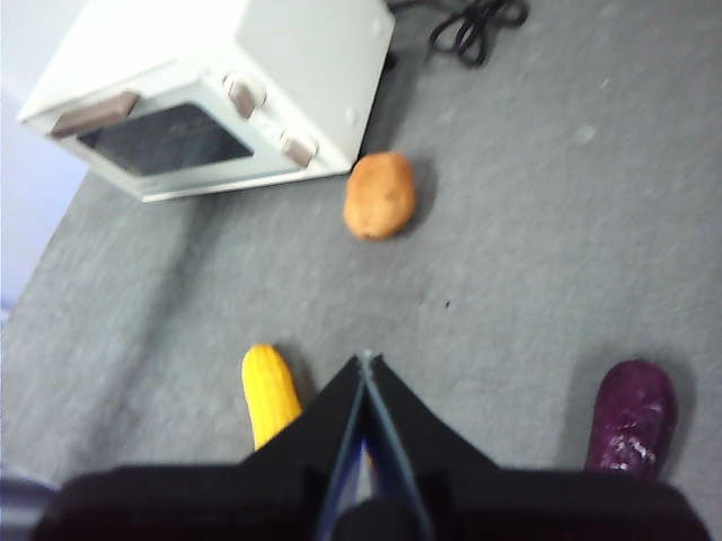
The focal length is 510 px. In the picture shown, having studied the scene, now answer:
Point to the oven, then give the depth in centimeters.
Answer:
[216, 85], 43.4 centimeters

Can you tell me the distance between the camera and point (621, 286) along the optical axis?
35.4cm

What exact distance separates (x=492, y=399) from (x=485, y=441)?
29mm

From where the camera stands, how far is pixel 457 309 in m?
0.412

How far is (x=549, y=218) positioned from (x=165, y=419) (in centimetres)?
42.6

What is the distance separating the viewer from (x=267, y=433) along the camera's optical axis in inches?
15.95

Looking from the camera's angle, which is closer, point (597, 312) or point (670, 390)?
point (670, 390)

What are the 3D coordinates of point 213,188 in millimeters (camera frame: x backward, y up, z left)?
(-620, 98, 190)

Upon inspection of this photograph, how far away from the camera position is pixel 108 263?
735 millimetres

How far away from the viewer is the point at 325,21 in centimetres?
47.3

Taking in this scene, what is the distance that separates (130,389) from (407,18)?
548mm

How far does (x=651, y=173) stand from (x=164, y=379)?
50.9 cm

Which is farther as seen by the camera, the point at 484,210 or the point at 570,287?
the point at 484,210

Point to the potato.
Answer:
[380,195]

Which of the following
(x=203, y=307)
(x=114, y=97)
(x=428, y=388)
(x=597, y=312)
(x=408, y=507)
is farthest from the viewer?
(x=203, y=307)

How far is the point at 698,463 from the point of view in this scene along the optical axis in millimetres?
290

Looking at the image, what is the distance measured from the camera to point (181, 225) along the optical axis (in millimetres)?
681

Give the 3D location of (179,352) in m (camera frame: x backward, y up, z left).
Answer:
(-0.567, -0.093, 0.211)

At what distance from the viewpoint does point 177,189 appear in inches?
25.66
